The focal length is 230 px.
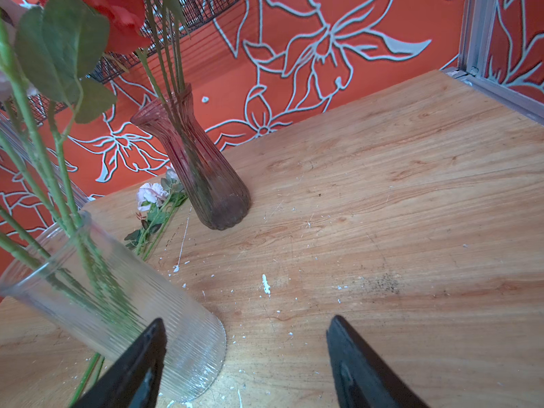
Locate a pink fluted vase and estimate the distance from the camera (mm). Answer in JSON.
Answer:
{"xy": [199, 169], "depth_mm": 346}

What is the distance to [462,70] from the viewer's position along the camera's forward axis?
525mm

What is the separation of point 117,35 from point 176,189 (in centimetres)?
40.7

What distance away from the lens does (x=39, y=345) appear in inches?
14.61

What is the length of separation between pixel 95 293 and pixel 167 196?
410 millimetres

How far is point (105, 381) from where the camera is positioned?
0.195 ft

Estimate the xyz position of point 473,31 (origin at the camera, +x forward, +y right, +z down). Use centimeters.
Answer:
(48.0, 38.8, -31.5)

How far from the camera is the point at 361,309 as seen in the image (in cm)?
24.9

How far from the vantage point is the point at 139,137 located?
655 millimetres

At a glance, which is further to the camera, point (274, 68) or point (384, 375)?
point (274, 68)

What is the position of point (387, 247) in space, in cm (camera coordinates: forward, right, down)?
(28.5, 13.3, 4.7)

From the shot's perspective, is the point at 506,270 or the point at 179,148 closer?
the point at 506,270

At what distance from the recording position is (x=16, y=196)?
630 millimetres

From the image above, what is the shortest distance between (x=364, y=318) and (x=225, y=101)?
1.782 ft

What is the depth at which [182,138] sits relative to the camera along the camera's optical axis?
0.313 meters

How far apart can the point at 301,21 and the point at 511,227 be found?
0.480 meters

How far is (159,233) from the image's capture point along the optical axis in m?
0.473

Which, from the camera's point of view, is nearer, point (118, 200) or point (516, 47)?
point (516, 47)
